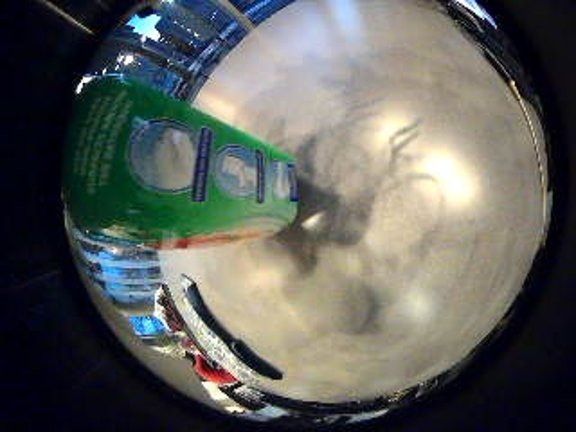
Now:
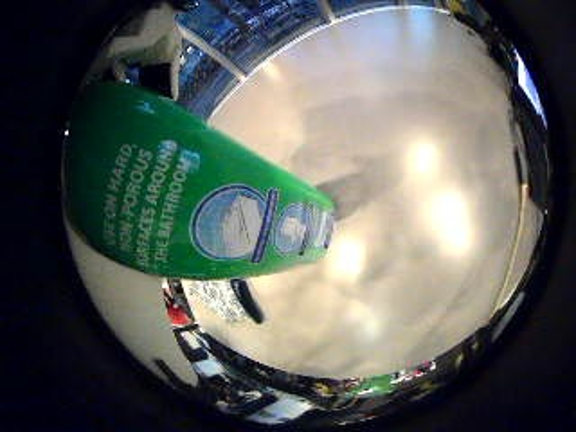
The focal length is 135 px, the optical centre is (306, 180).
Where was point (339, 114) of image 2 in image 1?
[262, 102]
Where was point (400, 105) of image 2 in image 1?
[330, 57]
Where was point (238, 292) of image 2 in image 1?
[239, 355]
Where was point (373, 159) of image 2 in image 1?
[318, 130]
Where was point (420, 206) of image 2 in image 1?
[424, 165]
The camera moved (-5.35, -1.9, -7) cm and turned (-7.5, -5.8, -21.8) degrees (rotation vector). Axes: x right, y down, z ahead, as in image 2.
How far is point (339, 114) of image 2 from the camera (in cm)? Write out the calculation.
Same point in image 1: (262, 102)
Lens distortion: too large to triangulate
Estimated depth ≈ 21.4 cm
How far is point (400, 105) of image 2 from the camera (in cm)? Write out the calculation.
Same point in image 1: (330, 57)
Lens distortion: too large to triangulate
Estimated depth ≈ 16.9 cm
